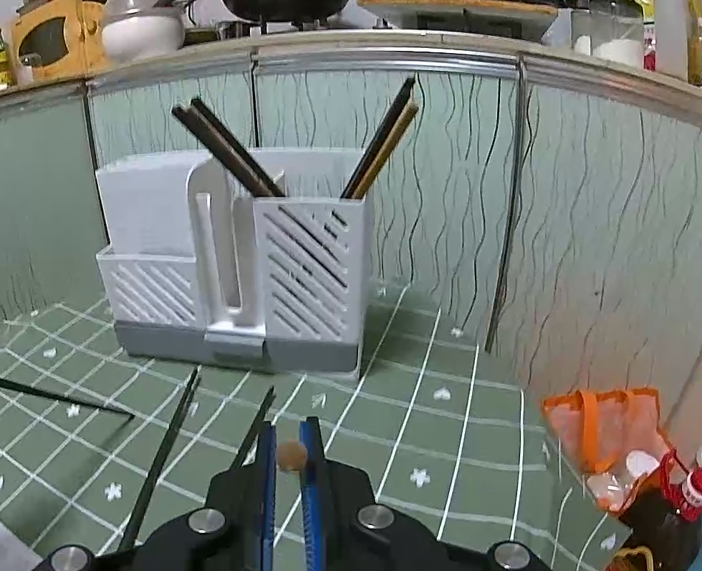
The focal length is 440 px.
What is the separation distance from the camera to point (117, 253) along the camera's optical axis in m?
0.373

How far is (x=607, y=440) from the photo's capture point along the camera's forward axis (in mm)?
600

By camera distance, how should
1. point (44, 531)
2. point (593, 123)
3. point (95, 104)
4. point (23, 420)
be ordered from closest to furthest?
point (44, 531)
point (23, 420)
point (593, 123)
point (95, 104)

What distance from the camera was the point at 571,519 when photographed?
265 millimetres

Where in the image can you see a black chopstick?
(16,381)

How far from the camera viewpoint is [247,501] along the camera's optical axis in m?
0.081

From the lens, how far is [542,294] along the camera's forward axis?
70.0 centimetres

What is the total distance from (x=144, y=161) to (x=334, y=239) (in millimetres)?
188

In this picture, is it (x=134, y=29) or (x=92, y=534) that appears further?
(x=134, y=29)

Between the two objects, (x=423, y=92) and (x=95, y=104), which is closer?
(x=423, y=92)

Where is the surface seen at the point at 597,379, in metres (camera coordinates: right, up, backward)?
(0.469, -0.160, -0.721)

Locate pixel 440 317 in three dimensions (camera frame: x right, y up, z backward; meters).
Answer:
(0.100, -0.034, -0.485)

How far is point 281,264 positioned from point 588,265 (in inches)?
21.62

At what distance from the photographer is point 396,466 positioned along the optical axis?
29.8 centimetres

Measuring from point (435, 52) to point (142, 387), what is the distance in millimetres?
609

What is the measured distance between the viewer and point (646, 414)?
1.979 feet

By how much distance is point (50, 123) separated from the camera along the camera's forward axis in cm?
75.5

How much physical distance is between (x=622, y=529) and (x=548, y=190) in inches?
19.64
